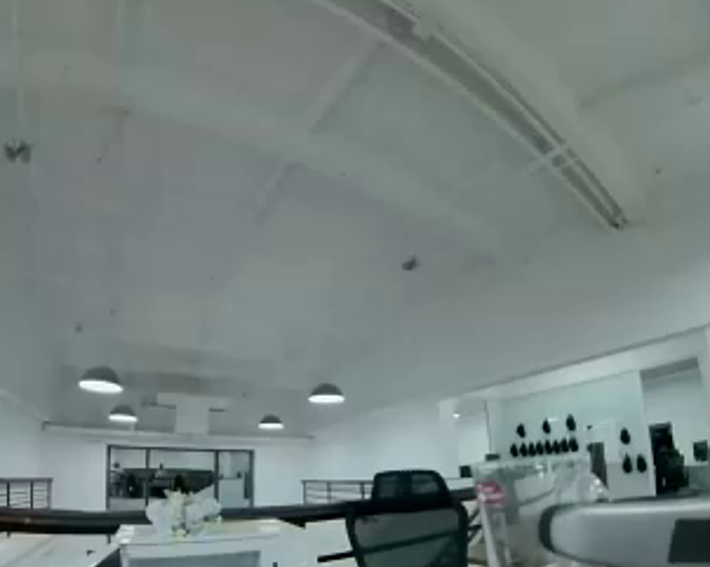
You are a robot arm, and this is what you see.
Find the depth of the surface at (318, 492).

5.642m

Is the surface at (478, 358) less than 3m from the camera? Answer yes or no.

no

